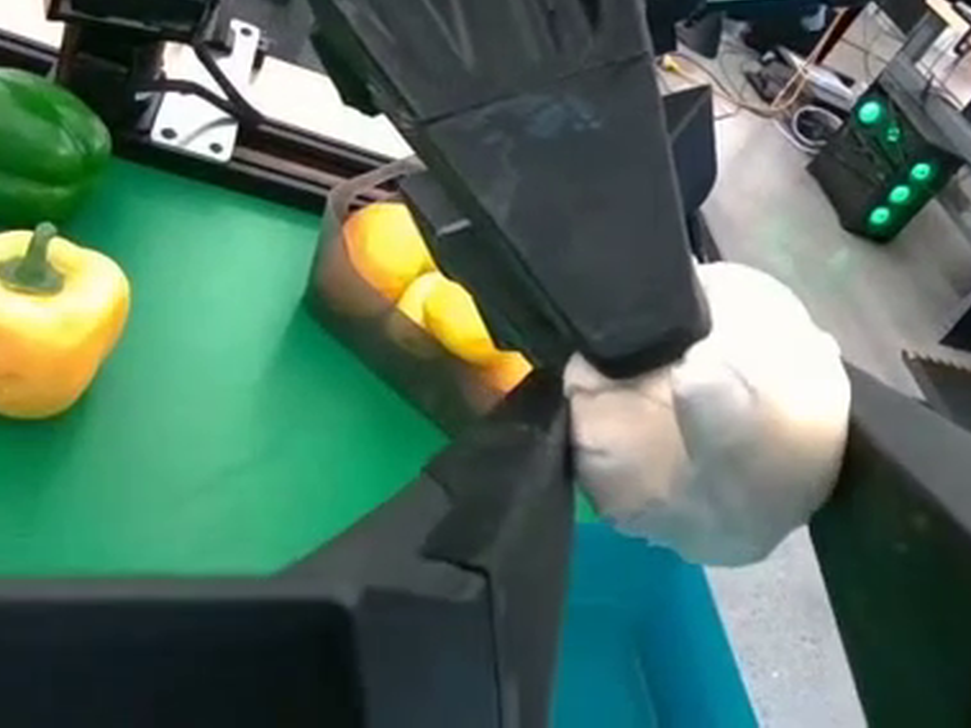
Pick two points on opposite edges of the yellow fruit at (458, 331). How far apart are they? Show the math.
Actual size ≈ 4.9 cm
Endpoints: (436, 287), (474, 362)
Size in the image = √((474 - 436)² + (362 - 287)²) = 84 px
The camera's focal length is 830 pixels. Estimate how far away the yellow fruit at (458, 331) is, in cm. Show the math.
Depth = focal length × actual size / size in the image = 830 × 4.9 / 84 = 48.4 cm
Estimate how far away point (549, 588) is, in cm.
8.8
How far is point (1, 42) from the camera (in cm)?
53.8
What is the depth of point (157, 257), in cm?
49.5
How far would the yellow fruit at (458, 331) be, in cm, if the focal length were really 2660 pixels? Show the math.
Depth = focal length × actual size / size in the image = 2660 × 4.9 / 84 = 155.2 cm
